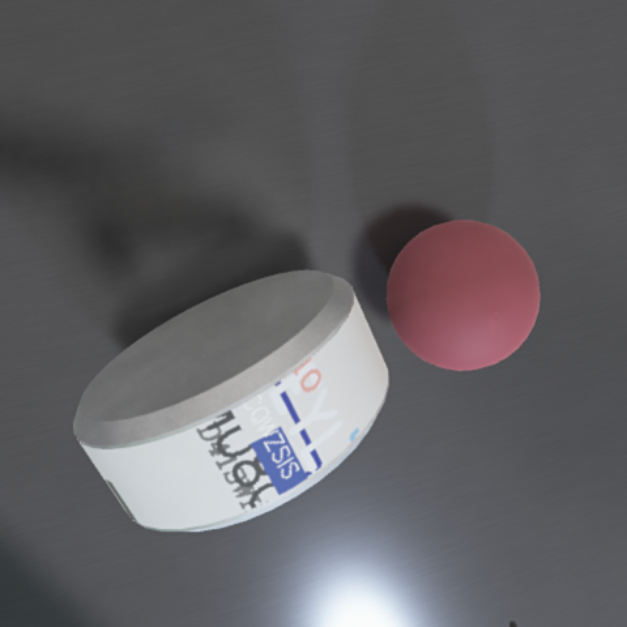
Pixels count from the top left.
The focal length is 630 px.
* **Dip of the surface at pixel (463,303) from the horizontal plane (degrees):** 23
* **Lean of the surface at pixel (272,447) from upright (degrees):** 81
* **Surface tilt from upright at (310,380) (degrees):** 60
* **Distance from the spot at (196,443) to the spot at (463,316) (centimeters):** 8.7
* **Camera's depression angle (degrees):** 71
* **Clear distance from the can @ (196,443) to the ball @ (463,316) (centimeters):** 1.2
